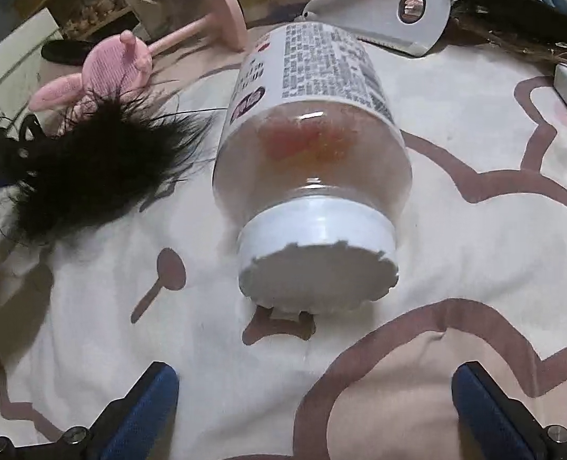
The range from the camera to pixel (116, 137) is 16.3 centimetres.
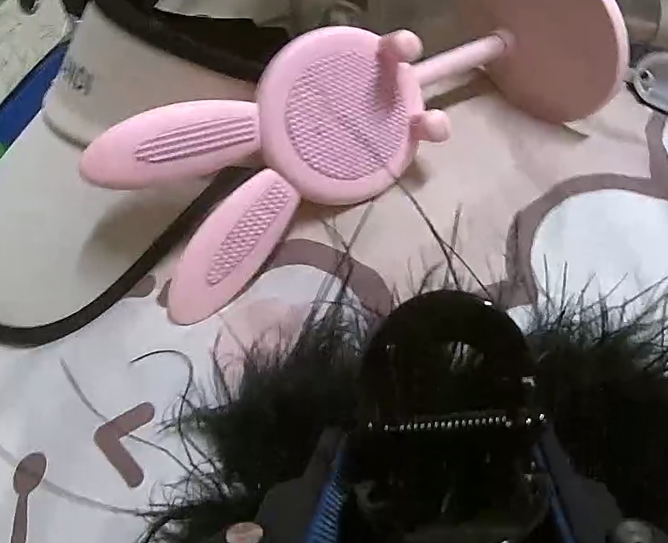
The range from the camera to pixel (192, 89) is 17.4 centimetres.
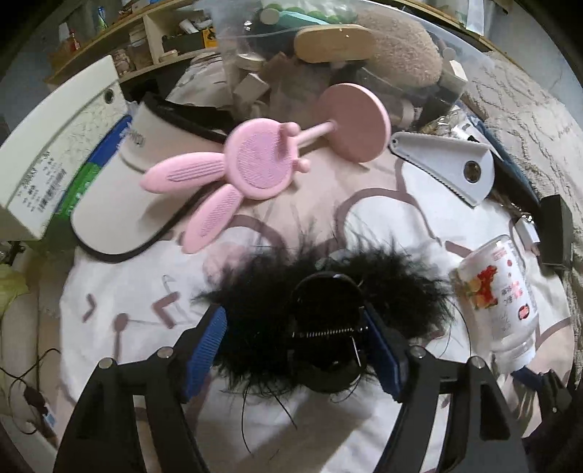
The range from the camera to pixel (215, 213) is 17.7 centimetres.
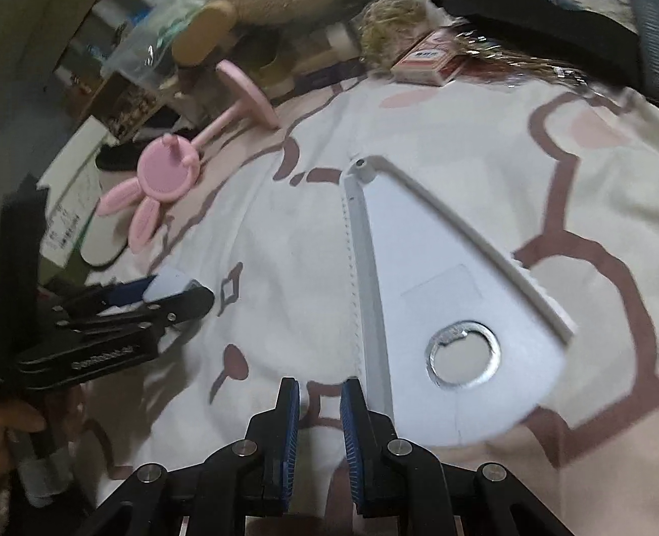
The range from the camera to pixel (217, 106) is 35.3 centimetres.
